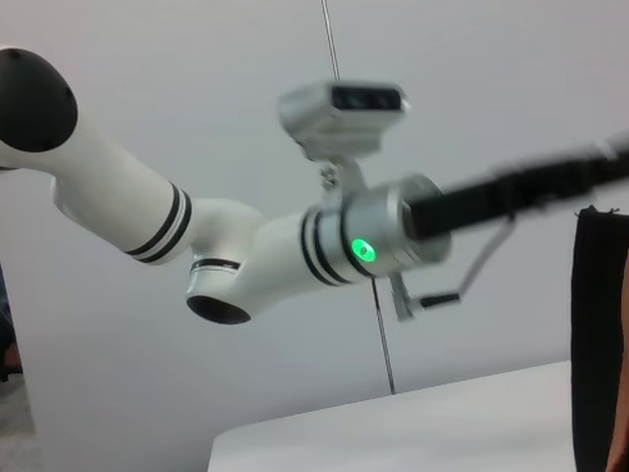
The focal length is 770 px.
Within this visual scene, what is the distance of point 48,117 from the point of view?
44.1cm

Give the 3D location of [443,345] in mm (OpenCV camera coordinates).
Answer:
(142, 120, 852)

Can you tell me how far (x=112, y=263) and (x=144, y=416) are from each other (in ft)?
0.559

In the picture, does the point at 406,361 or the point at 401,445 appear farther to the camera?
the point at 406,361

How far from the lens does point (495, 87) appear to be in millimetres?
831

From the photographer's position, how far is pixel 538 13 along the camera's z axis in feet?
2.705

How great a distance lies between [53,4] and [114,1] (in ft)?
0.206

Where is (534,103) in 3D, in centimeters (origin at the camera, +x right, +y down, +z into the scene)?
(23.8, -14.3, 83.3)

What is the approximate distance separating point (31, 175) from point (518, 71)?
20.91 inches

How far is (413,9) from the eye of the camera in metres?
0.823

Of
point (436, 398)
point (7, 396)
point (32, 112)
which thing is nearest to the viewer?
point (32, 112)

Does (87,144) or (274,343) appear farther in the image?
(274,343)

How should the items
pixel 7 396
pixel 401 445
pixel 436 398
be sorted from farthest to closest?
1. pixel 7 396
2. pixel 436 398
3. pixel 401 445

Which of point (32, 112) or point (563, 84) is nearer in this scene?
point (32, 112)

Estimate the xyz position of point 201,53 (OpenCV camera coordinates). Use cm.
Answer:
(-12.0, -19.4, 82.5)

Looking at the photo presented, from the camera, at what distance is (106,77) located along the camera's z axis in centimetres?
82.4

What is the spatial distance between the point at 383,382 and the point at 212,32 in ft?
1.381

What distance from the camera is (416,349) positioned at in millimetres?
852

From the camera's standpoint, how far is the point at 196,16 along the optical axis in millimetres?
822

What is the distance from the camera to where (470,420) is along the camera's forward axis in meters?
0.703

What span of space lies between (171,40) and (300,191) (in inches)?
8.27

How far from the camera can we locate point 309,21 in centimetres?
82.4

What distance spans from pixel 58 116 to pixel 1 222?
0.436 m
